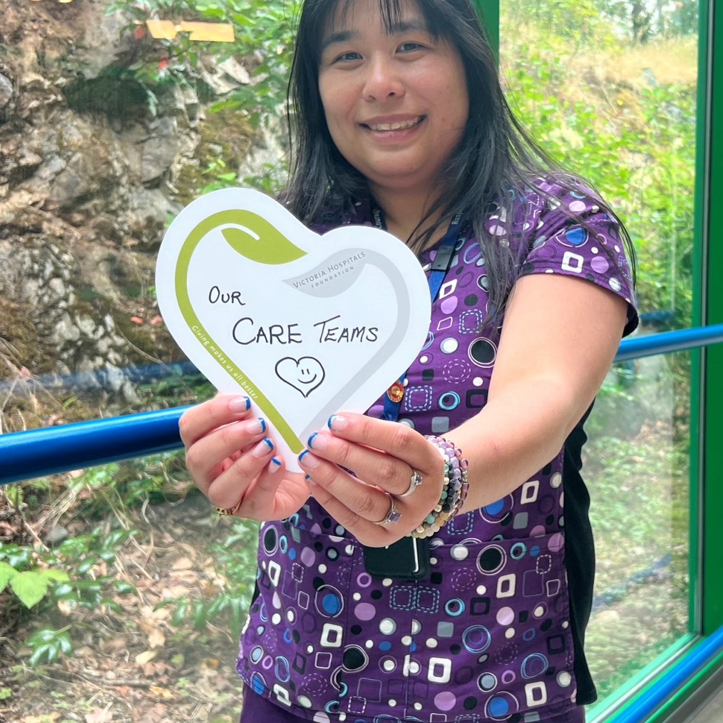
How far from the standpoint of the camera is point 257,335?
0.73 metres

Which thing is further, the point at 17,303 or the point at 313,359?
the point at 17,303

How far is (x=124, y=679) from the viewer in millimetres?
1193

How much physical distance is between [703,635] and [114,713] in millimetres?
1877

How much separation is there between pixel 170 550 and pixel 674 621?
171 cm

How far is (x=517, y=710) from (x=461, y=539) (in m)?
0.17

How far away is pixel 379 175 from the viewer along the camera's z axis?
0.95 m

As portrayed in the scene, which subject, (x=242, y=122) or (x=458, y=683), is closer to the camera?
(x=458, y=683)

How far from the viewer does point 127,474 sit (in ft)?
3.90

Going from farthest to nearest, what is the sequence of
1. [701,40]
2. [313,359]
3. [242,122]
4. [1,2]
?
[701,40] → [242,122] → [1,2] → [313,359]

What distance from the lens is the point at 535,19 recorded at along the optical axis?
190 cm

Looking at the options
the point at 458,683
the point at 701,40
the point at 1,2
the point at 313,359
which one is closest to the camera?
the point at 313,359

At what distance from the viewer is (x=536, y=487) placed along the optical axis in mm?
901

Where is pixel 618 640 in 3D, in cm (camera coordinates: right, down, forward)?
(60, 65, 219)

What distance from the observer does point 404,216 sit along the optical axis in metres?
0.97

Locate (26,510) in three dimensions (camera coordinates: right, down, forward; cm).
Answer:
(-38, 17, 110)

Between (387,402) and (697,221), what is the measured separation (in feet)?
6.17

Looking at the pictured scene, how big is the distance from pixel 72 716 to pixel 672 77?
6.66ft

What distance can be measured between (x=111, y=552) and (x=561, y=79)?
1398 millimetres

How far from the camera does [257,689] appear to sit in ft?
3.15

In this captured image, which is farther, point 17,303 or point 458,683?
point 17,303

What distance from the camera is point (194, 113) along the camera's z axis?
4.28ft

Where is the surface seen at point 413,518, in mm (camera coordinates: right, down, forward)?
(38, 113, 684)
